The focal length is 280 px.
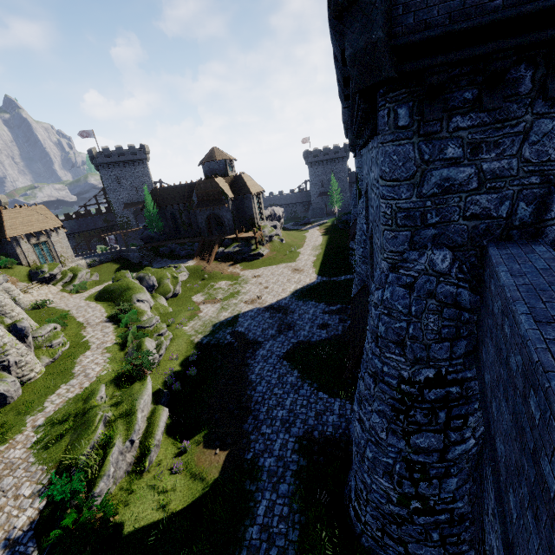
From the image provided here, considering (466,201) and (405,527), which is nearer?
(466,201)

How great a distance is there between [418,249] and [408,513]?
25.4 ft

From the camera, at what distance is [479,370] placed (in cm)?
600

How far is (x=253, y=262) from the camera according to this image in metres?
42.1

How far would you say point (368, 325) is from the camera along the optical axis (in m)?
8.21

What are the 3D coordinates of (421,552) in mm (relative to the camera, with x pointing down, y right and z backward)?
(8279, 4341, -8344)

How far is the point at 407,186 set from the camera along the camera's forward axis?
20.2 feet

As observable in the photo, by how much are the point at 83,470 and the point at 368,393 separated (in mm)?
12030

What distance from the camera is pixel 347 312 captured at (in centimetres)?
2523

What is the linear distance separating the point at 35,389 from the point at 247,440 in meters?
13.5

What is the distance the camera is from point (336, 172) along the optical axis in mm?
71438

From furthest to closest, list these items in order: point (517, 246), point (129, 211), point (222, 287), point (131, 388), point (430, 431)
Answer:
point (129, 211) > point (222, 287) > point (131, 388) > point (430, 431) > point (517, 246)

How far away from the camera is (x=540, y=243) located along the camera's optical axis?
564 centimetres

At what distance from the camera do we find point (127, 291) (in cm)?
2784

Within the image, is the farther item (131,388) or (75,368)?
(75,368)

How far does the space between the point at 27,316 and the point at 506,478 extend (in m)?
27.9

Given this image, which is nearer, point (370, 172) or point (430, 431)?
point (430, 431)

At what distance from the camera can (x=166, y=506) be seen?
35.2 ft

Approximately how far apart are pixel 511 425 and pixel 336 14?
291 inches

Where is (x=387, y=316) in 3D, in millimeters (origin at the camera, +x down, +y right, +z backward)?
(971, 2761, -6984)

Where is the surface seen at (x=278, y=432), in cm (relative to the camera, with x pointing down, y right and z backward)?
(807, 7, -1446)

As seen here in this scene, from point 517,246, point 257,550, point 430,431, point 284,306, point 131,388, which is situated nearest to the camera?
point 517,246

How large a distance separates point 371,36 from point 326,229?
55427 millimetres
